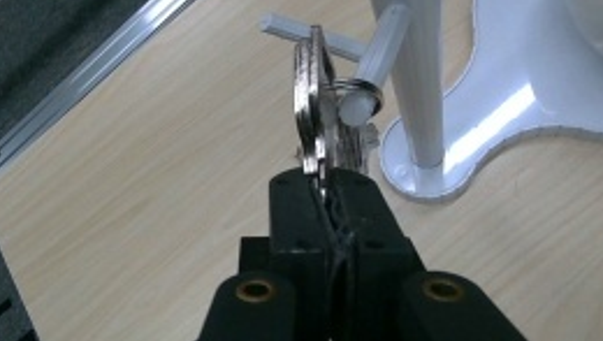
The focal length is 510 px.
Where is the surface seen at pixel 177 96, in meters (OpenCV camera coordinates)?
(-0.098, -0.058, 0.391)

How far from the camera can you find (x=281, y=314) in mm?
67

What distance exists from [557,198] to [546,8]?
12.0cm

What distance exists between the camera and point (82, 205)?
38.7 centimetres

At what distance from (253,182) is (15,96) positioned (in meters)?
1.190

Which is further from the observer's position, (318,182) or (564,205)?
(564,205)

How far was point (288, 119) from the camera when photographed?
0.362 metres

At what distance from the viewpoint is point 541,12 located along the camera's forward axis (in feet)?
1.059

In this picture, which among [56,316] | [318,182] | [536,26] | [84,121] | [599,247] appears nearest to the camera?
[318,182]

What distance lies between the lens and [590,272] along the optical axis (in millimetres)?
289

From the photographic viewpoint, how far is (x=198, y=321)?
0.338m

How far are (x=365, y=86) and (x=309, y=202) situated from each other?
3.2 cm

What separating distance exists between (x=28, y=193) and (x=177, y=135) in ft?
0.456

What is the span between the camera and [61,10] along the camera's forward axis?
1.317 metres

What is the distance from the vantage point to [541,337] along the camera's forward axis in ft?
0.939

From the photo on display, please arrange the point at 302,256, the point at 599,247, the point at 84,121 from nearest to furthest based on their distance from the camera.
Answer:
1. the point at 302,256
2. the point at 599,247
3. the point at 84,121

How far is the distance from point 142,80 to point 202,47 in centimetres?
5.7

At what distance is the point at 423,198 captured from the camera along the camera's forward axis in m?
0.311

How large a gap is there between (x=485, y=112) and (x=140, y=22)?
1085 mm

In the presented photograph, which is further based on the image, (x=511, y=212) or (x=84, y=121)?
(x=84, y=121)

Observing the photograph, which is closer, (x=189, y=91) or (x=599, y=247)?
(x=599, y=247)

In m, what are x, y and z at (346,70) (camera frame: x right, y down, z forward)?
(0.031, -0.071, 0.359)

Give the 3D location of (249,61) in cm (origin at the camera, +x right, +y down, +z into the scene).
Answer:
(-4.0, -8.3, 38.3)
